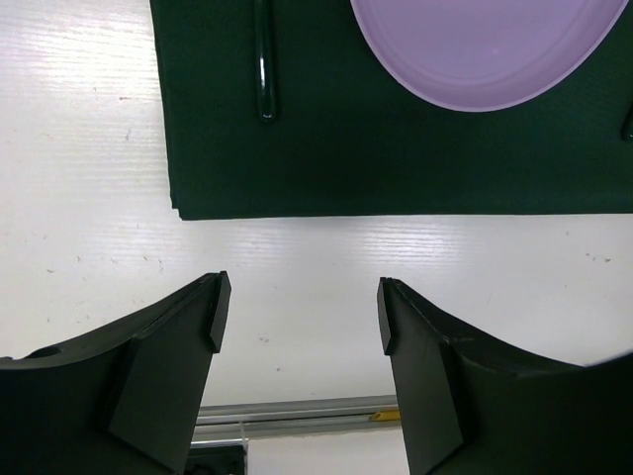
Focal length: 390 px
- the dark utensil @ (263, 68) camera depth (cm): 26.1
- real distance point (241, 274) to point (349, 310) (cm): 10.8
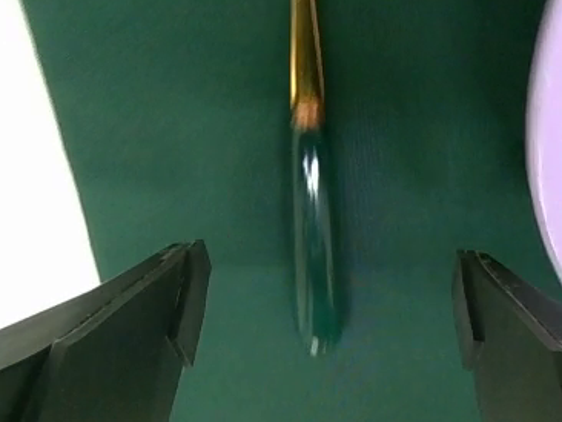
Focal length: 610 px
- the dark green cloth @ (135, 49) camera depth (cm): 15.2
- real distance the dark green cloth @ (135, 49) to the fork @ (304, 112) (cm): 4.4
